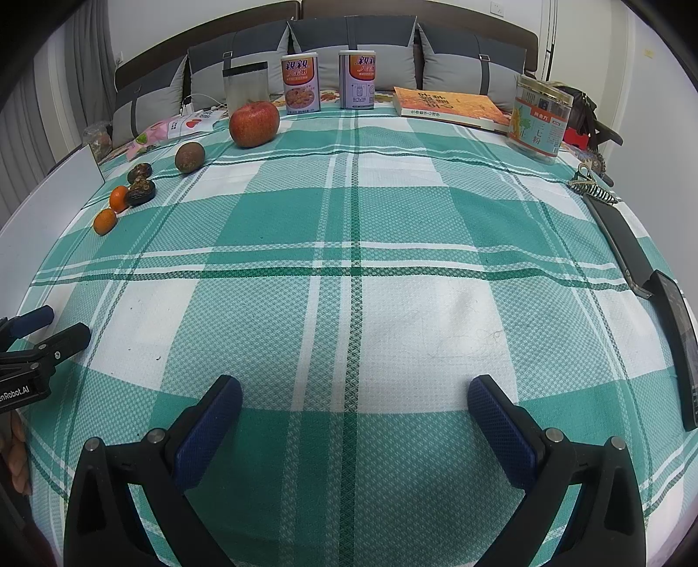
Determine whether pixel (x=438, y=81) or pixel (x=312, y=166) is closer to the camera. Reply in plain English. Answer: The nearer one is pixel (x=312, y=166).
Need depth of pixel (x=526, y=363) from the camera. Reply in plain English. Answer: Roughly 11.3 cm.
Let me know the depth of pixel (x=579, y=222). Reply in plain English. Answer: It's 19.3 cm away.
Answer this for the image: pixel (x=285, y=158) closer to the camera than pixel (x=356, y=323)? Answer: No.
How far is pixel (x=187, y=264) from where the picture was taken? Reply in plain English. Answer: About 15.9 cm from the camera.
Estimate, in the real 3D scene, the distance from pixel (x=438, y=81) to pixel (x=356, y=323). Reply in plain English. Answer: 130.2 cm or so.
